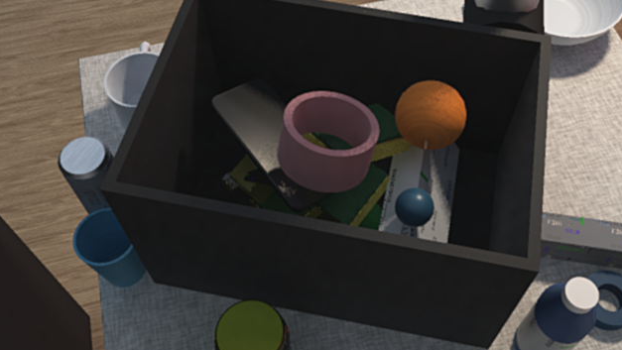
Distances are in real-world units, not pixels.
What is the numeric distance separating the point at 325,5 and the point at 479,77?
0.188 meters

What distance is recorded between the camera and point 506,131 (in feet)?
2.736

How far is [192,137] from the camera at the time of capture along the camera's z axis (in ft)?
2.678

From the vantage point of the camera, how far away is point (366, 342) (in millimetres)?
769

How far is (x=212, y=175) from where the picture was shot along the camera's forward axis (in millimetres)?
876

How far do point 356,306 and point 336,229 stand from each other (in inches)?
6.68

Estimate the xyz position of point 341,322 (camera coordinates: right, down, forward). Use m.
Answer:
(0.034, 0.163, 0.781)

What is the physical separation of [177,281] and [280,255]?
0.180 m

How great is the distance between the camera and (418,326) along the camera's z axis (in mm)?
747

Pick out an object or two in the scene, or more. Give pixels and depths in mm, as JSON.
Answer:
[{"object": "bottle", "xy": [557, 322], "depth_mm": 651}, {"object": "jar", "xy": [255, 349], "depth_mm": 626}]

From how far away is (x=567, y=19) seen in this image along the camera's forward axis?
3.247ft

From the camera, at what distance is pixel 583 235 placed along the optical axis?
0.776m

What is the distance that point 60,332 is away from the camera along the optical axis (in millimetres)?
1490

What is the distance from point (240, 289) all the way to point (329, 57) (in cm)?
27.5

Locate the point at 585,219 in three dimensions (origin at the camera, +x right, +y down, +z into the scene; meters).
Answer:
(0.313, 0.051, 0.785)
